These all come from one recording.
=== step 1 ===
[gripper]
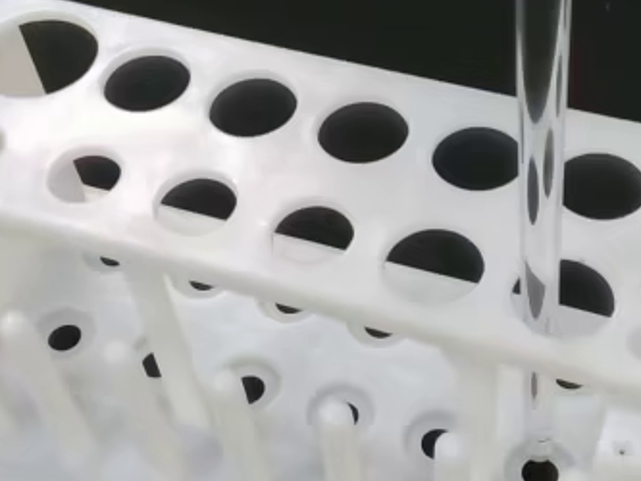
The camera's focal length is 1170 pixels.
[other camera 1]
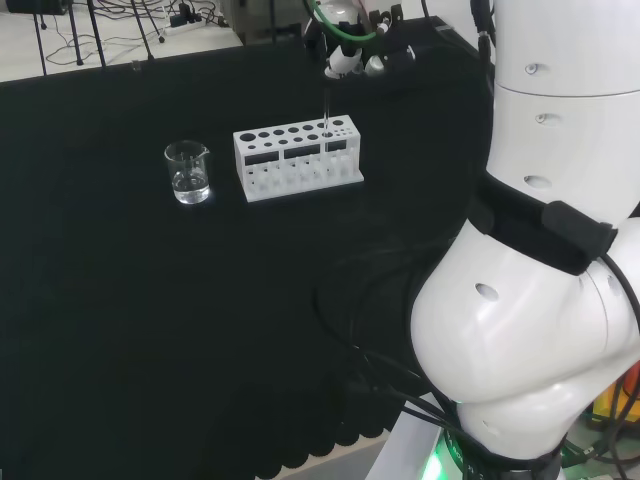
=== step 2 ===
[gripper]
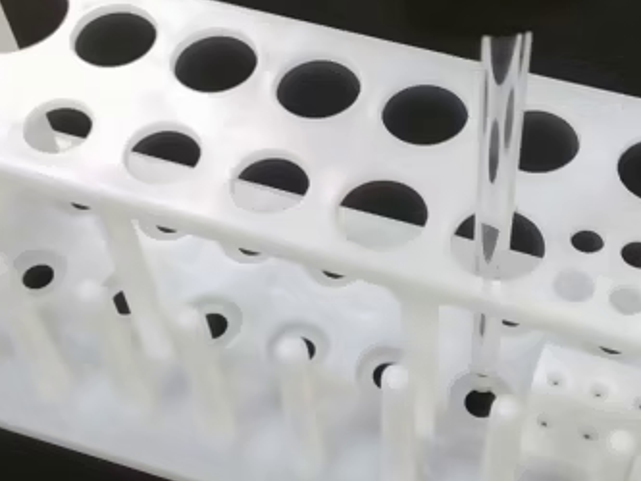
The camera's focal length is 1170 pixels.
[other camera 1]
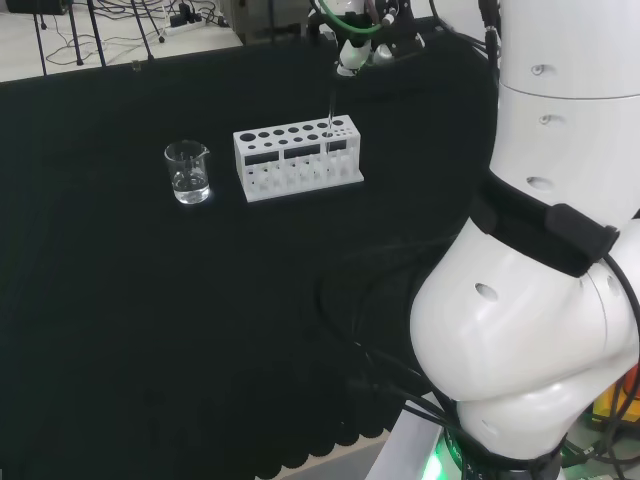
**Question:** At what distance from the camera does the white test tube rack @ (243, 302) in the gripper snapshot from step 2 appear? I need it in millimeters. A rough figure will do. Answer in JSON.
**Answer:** {"result_mm": 367}

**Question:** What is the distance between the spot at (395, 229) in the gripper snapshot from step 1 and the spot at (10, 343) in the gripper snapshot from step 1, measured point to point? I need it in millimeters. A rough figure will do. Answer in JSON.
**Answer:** {"result_mm": 94}

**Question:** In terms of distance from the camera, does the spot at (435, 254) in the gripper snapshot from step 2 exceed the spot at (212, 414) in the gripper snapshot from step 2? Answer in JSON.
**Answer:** {"result": false}

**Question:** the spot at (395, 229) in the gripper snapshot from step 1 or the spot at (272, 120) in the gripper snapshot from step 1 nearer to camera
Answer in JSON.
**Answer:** {"result": "spot at (395, 229) in the gripper snapshot from step 1"}

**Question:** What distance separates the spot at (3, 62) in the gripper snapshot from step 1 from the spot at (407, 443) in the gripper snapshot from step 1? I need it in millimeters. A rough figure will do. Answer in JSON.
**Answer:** {"result_mm": 148}

